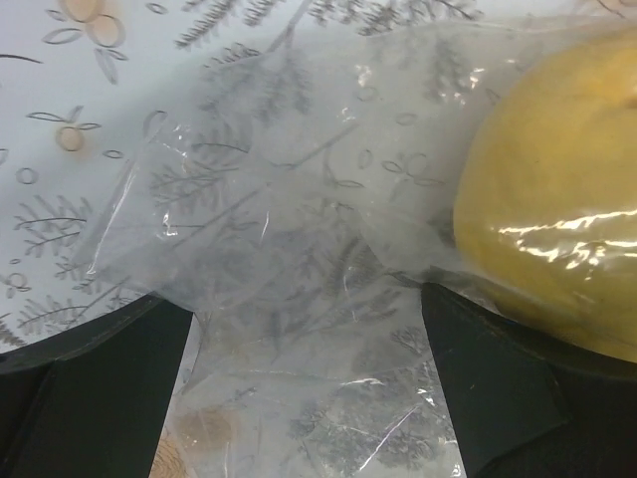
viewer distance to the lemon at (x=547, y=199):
9.0 centimetres.
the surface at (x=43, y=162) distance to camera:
13.2 centimetres.
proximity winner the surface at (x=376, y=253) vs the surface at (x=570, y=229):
The surface at (x=570, y=229).
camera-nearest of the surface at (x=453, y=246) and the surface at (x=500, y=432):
The surface at (x=500, y=432).
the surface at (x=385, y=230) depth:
14.1 centimetres.
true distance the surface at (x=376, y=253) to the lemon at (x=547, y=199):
6.5 centimetres.
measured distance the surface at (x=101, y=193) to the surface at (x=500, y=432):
14.1 centimetres.
